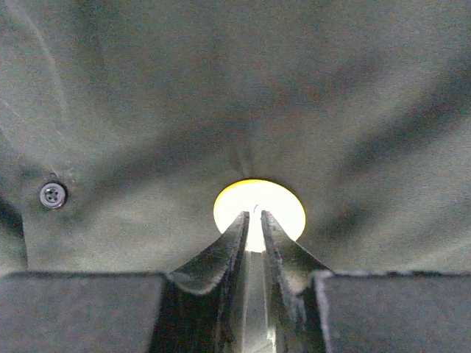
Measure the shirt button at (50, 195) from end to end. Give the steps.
Actual span ≈ 1.3 cm
Edges: (40, 195), (66, 195)
Span in pixels = 66 - 40 = 26 px
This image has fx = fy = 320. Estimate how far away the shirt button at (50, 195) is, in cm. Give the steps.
Distance = focal length × actual span / span in pixels = 320 × 1.3 / 26 = 16.0 cm
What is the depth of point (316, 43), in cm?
10.8
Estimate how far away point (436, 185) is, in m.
0.117
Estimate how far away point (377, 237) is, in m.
0.130
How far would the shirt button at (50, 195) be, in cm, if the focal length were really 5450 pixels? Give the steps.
Distance = focal length × actual span / span in pixels = 5450 × 1.3 / 26 = 272.5 cm
